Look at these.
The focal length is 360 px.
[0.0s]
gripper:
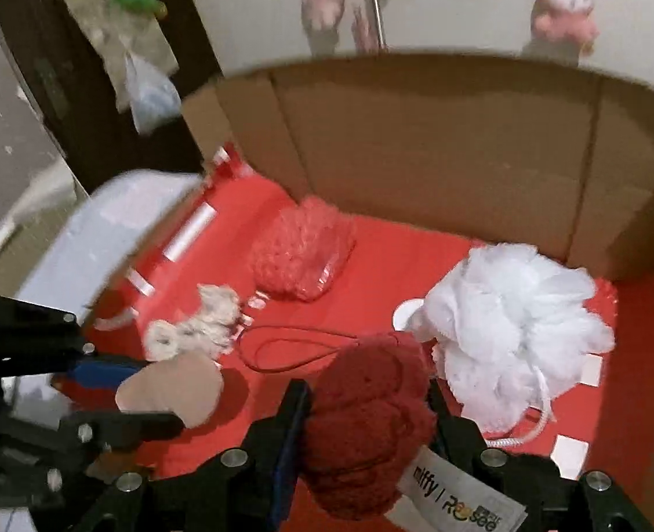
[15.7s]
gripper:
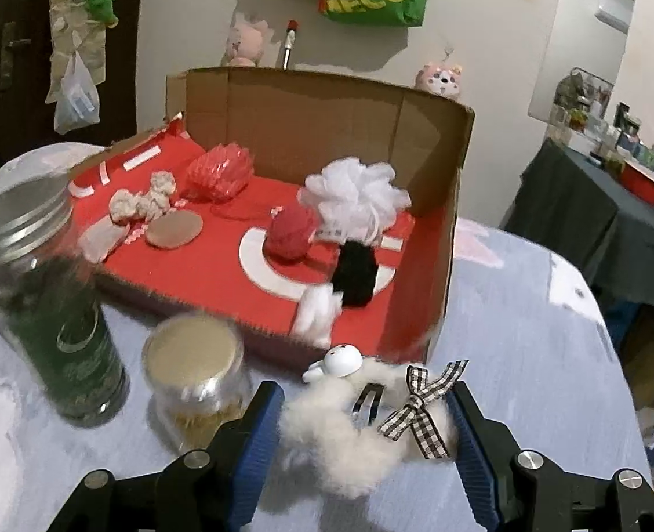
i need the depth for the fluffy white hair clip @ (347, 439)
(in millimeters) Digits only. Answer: 93
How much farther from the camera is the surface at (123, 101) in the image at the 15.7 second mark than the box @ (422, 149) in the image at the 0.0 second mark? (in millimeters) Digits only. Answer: 1211
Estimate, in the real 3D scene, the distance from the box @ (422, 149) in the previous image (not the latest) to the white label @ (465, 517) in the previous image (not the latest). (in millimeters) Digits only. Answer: 208
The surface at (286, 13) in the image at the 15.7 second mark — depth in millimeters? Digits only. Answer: 1131
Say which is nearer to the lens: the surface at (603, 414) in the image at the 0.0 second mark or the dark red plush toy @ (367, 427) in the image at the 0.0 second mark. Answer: dark red plush toy @ (367, 427) in the image at the 0.0 second mark
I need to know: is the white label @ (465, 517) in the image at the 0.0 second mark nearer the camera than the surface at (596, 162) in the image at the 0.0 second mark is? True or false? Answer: True
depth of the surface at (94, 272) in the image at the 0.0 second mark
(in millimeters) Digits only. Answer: 388
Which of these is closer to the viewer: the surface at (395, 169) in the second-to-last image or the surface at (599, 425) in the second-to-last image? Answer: surface at (599, 425) in the second-to-last image
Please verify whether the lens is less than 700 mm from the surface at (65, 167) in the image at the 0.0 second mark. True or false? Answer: False
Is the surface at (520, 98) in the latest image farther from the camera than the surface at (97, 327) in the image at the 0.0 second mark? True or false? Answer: True
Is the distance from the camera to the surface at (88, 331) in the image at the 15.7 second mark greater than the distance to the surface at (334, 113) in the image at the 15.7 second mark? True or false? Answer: False
